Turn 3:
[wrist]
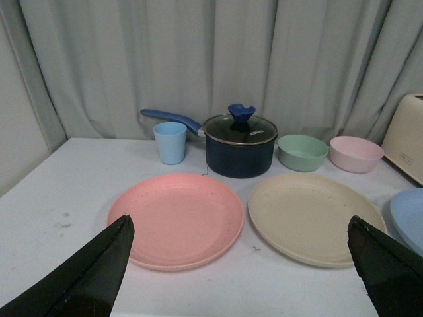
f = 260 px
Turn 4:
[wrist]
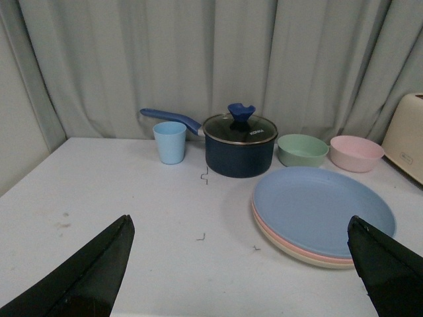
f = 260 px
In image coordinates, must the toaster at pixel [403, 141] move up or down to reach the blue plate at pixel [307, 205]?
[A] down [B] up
A
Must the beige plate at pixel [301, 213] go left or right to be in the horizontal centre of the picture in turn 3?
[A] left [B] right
A
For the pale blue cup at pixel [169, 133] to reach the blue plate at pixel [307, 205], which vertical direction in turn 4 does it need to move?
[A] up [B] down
B
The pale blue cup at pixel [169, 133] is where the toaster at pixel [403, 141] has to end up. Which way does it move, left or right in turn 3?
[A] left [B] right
A
